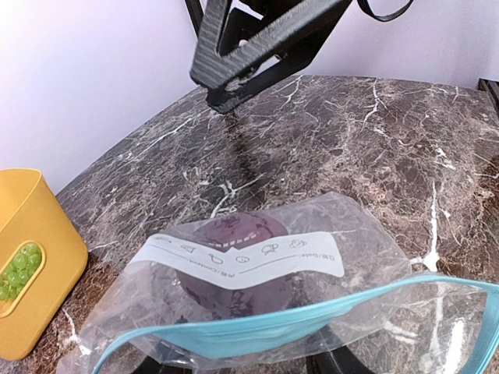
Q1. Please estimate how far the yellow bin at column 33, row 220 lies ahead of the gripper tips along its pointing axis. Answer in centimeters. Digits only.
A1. 10.1

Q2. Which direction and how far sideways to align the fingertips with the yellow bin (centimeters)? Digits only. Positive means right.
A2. -19.6

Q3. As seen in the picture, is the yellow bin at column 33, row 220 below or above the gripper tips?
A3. above

